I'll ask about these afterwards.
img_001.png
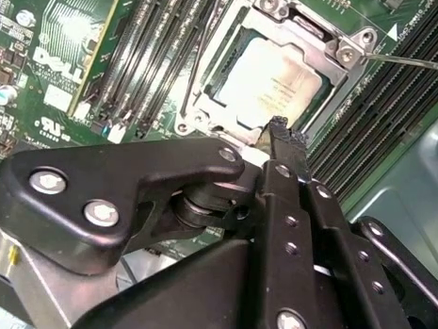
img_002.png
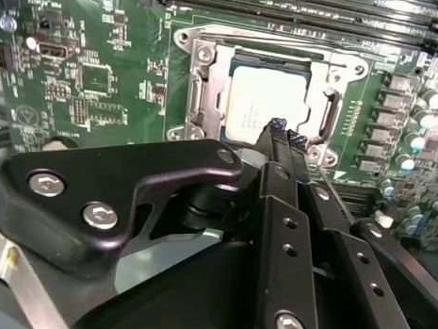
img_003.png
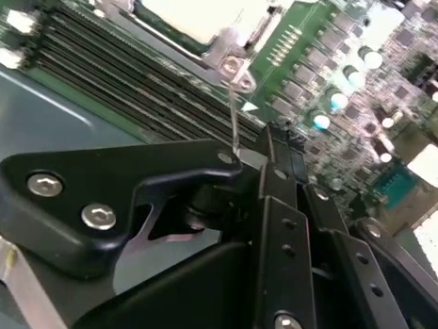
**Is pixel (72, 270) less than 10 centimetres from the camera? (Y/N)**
Y

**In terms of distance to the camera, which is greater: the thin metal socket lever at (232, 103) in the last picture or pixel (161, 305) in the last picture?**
The thin metal socket lever at (232, 103) in the last picture

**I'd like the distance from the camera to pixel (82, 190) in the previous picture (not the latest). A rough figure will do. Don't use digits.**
Eight centimetres

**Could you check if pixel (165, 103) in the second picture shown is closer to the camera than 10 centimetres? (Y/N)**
N

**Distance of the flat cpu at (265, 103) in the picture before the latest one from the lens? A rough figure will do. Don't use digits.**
Twenty centimetres

